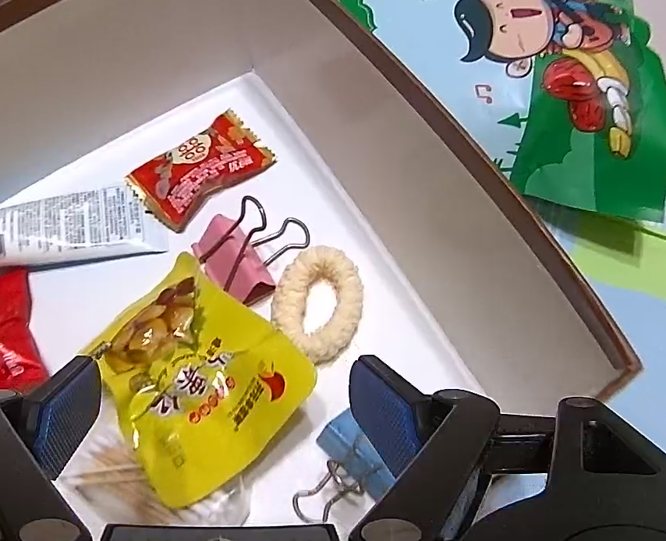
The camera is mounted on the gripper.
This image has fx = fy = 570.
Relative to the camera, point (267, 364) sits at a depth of 8.4 inches.
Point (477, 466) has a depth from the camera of 3.1 inches.
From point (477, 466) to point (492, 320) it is 5.4 inches.
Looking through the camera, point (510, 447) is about 3.6 inches away.
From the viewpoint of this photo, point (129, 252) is 10.9 inches away.
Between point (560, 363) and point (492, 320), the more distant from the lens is point (492, 320).
